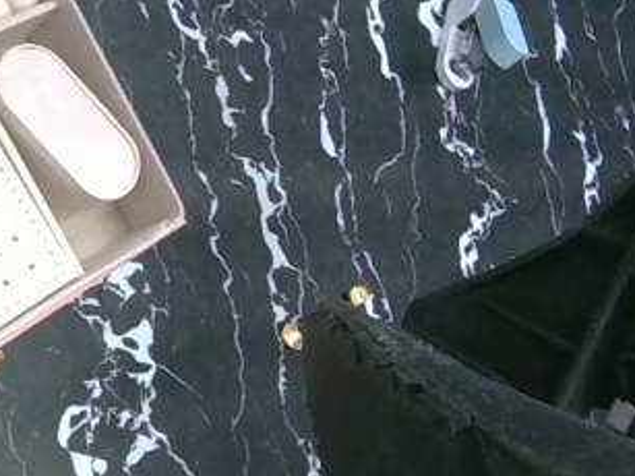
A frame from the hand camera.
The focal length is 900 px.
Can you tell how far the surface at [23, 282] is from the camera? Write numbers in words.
thirty-two centimetres
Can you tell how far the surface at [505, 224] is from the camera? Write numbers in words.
sixty-three centimetres
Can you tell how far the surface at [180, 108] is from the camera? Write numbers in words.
forty-seven centimetres
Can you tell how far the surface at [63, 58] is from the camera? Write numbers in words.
thirty-five centimetres
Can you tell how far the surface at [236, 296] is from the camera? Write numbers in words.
forty-eight centimetres
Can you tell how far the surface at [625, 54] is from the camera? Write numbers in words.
seventy-five centimetres
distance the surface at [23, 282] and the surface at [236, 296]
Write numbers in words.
seventeen centimetres
